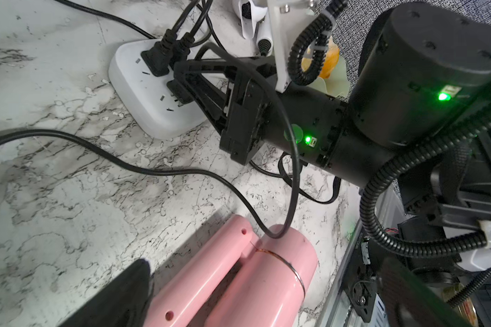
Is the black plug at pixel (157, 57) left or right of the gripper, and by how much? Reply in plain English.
10.3 centimetres left, roughly.
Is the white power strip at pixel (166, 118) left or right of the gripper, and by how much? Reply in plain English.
9.3 centimetres left, roughly.
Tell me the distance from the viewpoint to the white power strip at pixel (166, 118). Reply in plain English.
About 23.0 centimetres.
